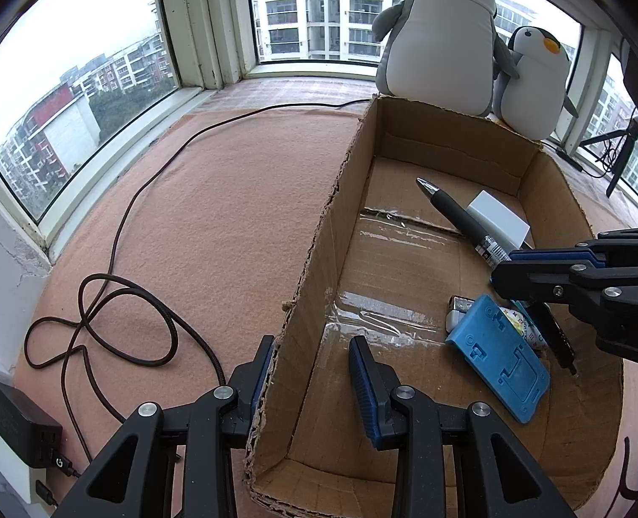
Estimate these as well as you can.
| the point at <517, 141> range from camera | 162 mm |
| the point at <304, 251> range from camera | 169 mm |
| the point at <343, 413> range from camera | 109 mm |
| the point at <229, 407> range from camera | 68 mm |
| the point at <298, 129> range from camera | 264 mm |
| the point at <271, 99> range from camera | 337 mm |
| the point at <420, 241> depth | 168 mm |
